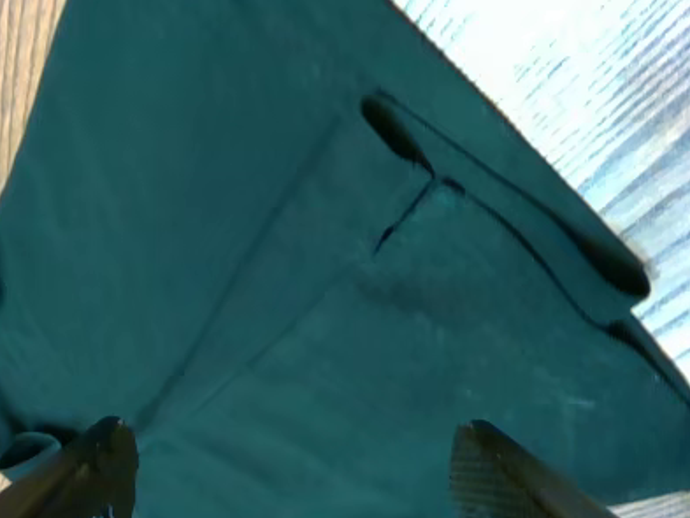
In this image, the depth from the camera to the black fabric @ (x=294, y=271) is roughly 26.6cm.
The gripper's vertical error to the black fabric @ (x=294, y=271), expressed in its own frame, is 5.2cm down.
